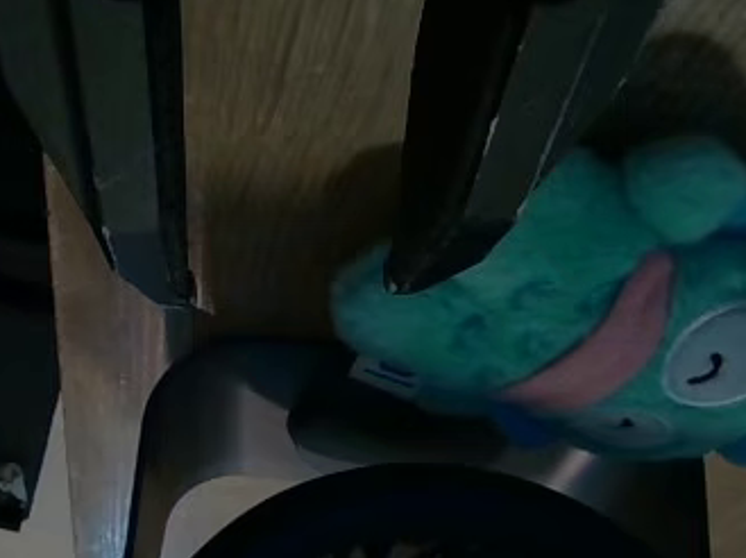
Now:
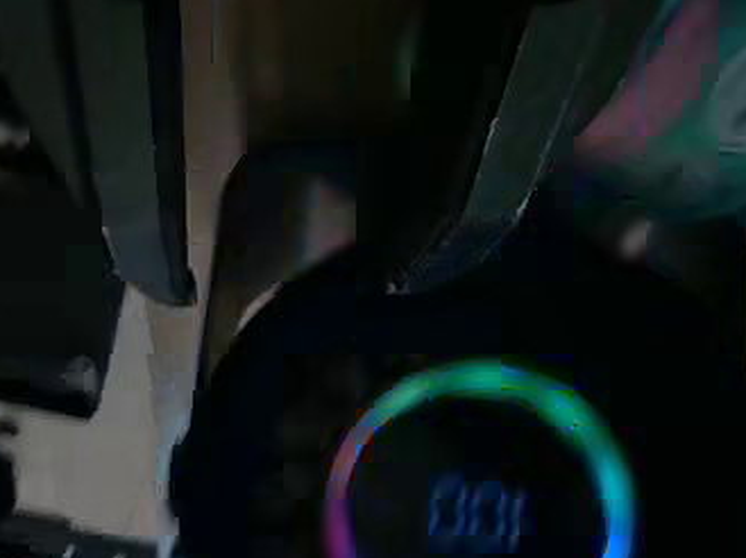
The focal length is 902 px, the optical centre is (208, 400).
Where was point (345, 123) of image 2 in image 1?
[279, 336]
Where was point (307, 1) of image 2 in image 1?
[237, 223]
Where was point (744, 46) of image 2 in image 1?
[699, 313]
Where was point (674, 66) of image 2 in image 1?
[627, 329]
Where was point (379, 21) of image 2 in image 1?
[314, 245]
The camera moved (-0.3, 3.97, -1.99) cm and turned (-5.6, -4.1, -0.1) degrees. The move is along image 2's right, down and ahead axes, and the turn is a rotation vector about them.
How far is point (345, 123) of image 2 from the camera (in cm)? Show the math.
In image 1: (279, 336)
Lens distortion: small
With the camera's turn undone = (279, 336) rotated by (5.6, 4.1, 0.1) degrees = (346, 246)
Parallax in y = 246 − 123 = 123 px
Pixels from centre = 246 − 400 = -154 px
Depth = (focal length × move down − pixels from centre × move ahead) ÷ parallax = (902 × 3.97 − (-154) × (-1.99)) ÷ 123 = (3580.94 − 306.46) ÷ 123 = 3274.48 ÷ 123 = 26.6 cm
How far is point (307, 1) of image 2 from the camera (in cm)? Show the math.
In image 1: (237, 223)
Lens distortion: small
With the camera's turn undone = (237, 223) rotated by (5.6, 4.1, 0.1) degrees = (304, 128)
Parallax in y = 128 − 1 = 127 px
Pixels from centre = 128 − 400 = -272 px
Depth = (focal length × move down − pixels from centre × move ahead) ÷ parallax = (902 × 3.97 − (-272) × (-1.99)) ÷ 127 = (3580.94 − 541.28) ÷ 127 = 3039.66 ÷ 127 = 23.9 cm
